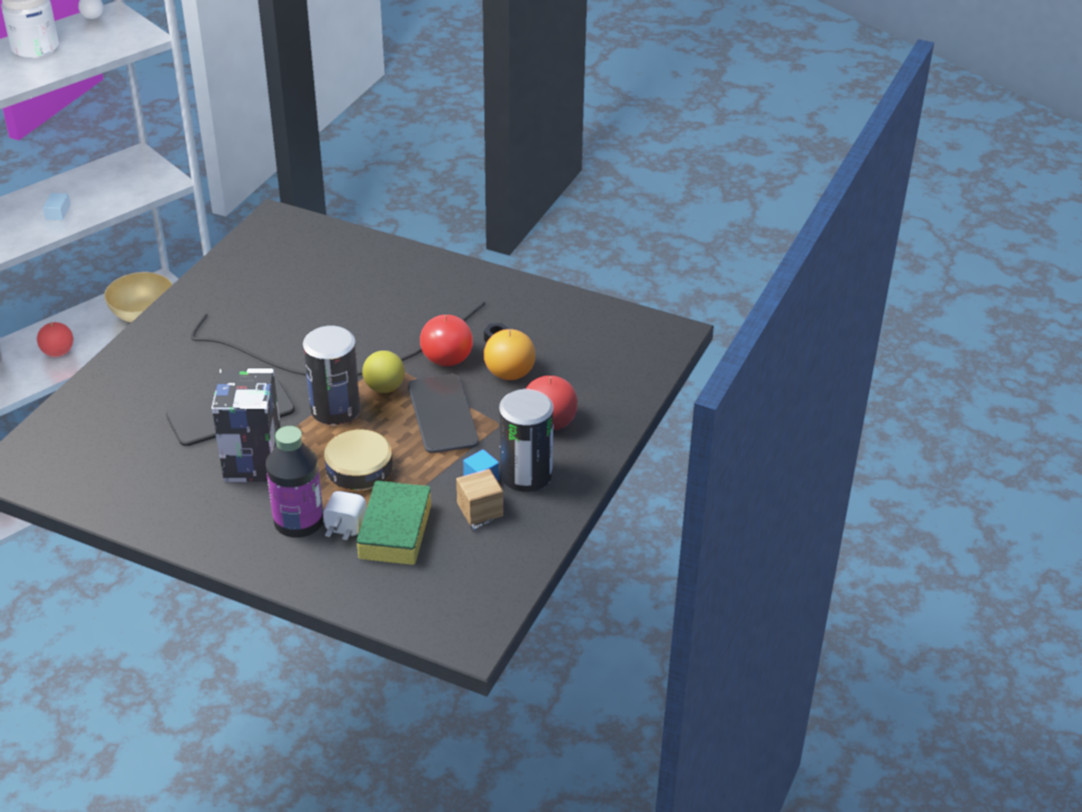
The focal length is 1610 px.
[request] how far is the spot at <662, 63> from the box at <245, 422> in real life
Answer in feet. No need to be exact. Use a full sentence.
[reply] A straight line from the box at <245, 422> to the spot at <662, 63> would be 10 ft long.
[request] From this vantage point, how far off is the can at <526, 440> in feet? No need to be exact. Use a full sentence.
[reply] Measured from the camera, the can at <526, 440> is 6 ft away.
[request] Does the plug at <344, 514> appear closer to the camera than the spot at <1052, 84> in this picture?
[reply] Yes.
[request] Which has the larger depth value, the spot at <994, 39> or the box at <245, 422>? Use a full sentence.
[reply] As for the spot at <994, 39> and the box at <245, 422>, the farther away is the spot at <994, 39>.
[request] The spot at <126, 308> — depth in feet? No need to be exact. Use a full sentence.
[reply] Along the camera's viewing axis, the spot at <126, 308> is 11 ft out.
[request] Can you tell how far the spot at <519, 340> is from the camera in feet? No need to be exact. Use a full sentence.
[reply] The camera sees the spot at <519, 340> at a depth of 7 ft.
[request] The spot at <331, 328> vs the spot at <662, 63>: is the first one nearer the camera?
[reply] Yes.
